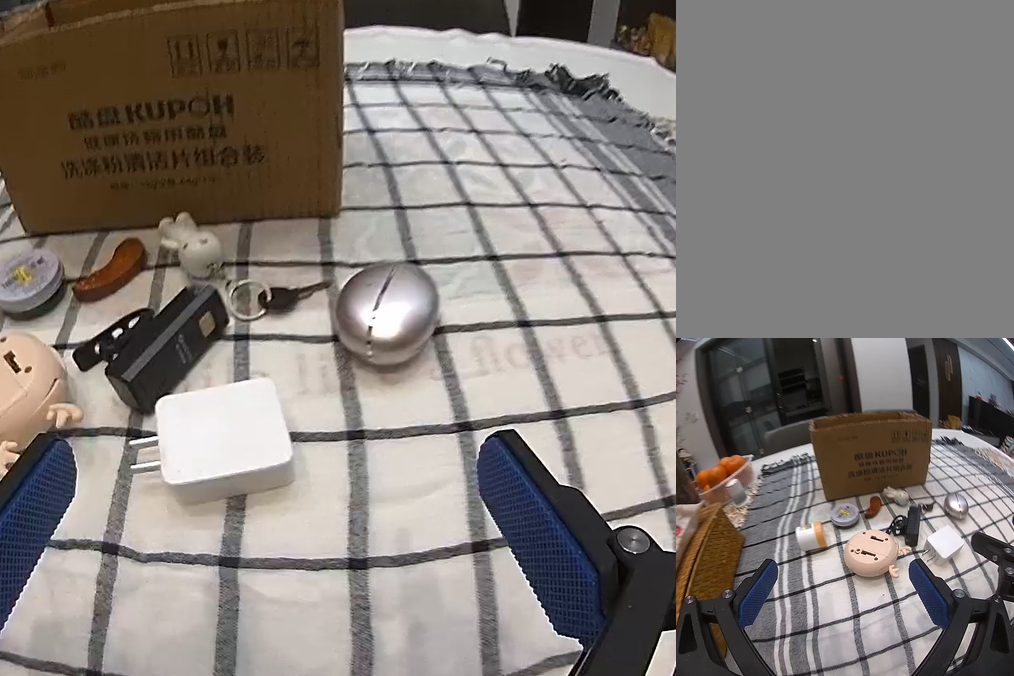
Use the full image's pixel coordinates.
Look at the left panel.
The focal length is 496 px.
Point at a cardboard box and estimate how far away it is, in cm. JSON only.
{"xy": [172, 120], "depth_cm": 27.1}
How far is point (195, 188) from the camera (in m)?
0.308
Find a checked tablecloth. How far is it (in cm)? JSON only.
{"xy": [427, 546], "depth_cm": 17.5}
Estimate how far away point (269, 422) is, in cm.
19.9
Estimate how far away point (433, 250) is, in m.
0.302
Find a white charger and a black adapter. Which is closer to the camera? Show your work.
White charger: at (226, 441), depth ≈ 19.4 cm
Black adapter: at (169, 349), depth ≈ 23.1 cm
Depths: 19.4 < 23.1
Answer: white charger
